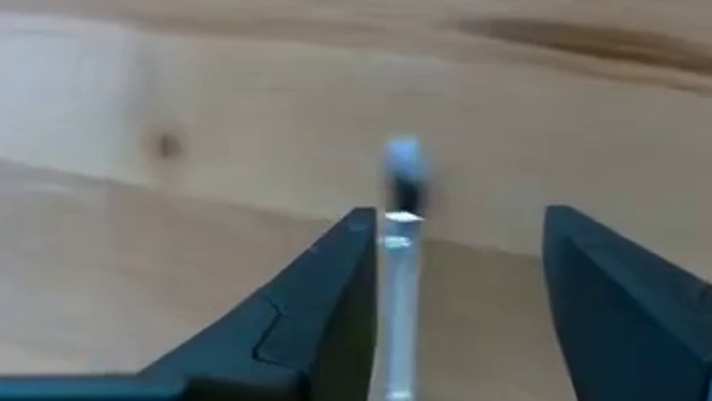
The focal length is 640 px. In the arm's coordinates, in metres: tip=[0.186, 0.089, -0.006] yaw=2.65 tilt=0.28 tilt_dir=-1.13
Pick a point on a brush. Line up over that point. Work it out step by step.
Brush: at (399, 281)
Going straight down, the gripper lands at: (483, 213)
Error right in the picture ~ -0.016 m
Error up in the picture ~ -0.014 m
Picture right, in the arm's axes = (cos(yaw), sin(yaw)) = (cos(2.65), sin(2.65)) = (-0.882, 0.472)
Picture up, in the arm's axes = (-sin(yaw), cos(yaw)) = (-0.472, -0.882)
Move = error right * picture right + error up * picture up = -0.016 * (-0.882, 0.472) + (-0.014) * (-0.472, -0.882) = (0.021, 0.005) m
Target = tip + move = (0.186, 0.089) + (0.021, 0.005) = (0.207, 0.094) m
Length of the move = sqrt(0.021**2 + 0.005**2) = 0.022 m
Lined up already (within 0.02 m)? 0.022 >= 0.02, so no
